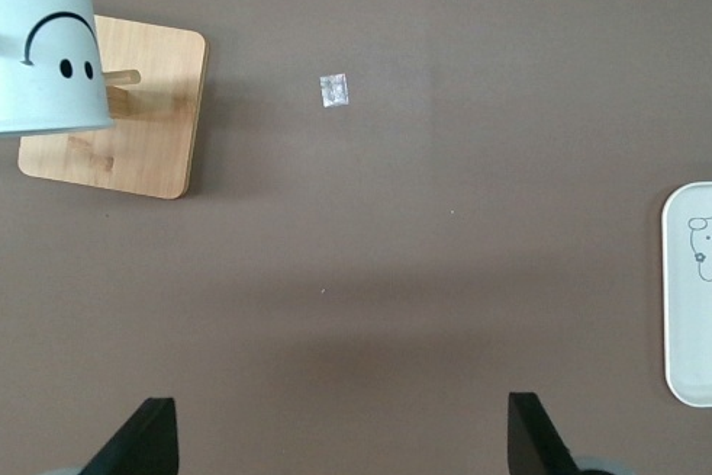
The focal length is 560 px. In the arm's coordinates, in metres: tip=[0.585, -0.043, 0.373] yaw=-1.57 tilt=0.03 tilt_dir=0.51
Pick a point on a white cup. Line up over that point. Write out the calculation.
White cup: at (5, 54)
Going straight down, the gripper lands at: (377, 233)
Gap right in the image ≈ -0.162 m
Gap up in the image ≈ 0.124 m
Image right, in the arm's axes = (cos(yaw), sin(yaw)) = (cos(-1.57), sin(-1.57)) = (0.001, -1.000)
Image up, in the arm's axes = (-sin(yaw), cos(yaw)) = (1.000, 0.001)
Move = gap right · image right + gap up · image up = -0.162 · (0.001, -1.000) + 0.124 · (1.000, 0.001) = (0.124, 0.162) m
New position = tip + move = (0.585, -0.043) + (0.124, 0.162) = (0.709, 0.119) m
Distance to move = √(0.124² + 0.162²) = 0.204 m
Already lined up (within 0.02 m)? 0.204 ≥ 0.02, so no
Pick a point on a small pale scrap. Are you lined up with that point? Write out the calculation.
Small pale scrap: at (334, 86)
Going straight down, the gripper lands at: (377, 233)
Gap right in the image ≈ -0.038 m
Gap up in the image ≈ 0.142 m
Image right, in the arm's axes = (cos(yaw), sin(yaw)) = (cos(-1.57), sin(-1.57)) = (0.001, -1.000)
Image up, in the arm's axes = (-sin(yaw), cos(yaw)) = (1.000, 0.001)
Move = gap right · image right + gap up · image up = -0.038 · (0.001, -1.000) + 0.142 · (1.000, 0.001) = (0.142, 0.038) m
New position = tip + move = (0.585, -0.043) + (0.142, 0.038) = (0.727, -0.005) m
Distance to move = √(0.142² + 0.038²) = 0.147 m
Lined up (within 0.02 m)? 0.147 ≥ 0.02, so no
